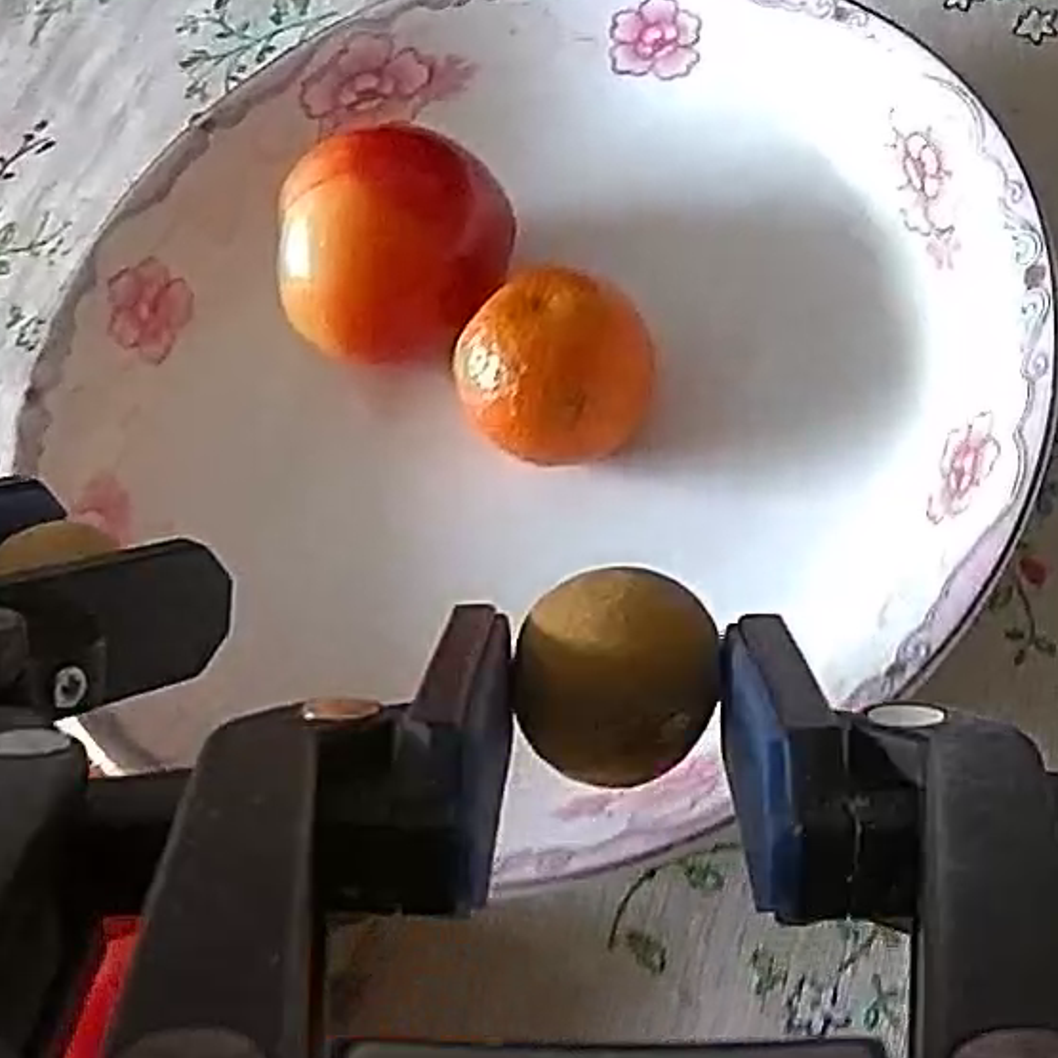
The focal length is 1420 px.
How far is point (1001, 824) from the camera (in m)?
0.08
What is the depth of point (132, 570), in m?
0.16
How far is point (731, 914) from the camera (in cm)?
20.1
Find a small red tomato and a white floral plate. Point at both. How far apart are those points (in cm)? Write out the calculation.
Small red tomato: at (397, 235), depth ~ 24.5 cm
White floral plate: at (820, 225), depth ~ 25.5 cm
Offset in the image plane ~ 7.5 cm
Depth offset = 25.5 - 24.5 = 1.0 cm
Total distance = sqrt(offset in the image plane**2 + depth offset**2) = sqrt(7.5**2 + 1.0**2) = 7.6 cm
